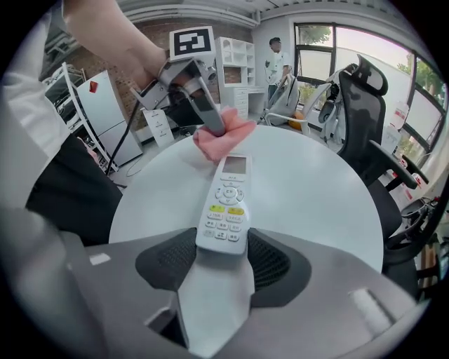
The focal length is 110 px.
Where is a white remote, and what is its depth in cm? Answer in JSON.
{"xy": [223, 227], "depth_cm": 10.4}
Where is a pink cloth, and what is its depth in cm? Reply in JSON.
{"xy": [214, 147], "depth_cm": 16.6}
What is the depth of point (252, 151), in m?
0.213
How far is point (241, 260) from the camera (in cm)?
8.8
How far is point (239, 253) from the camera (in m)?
0.091
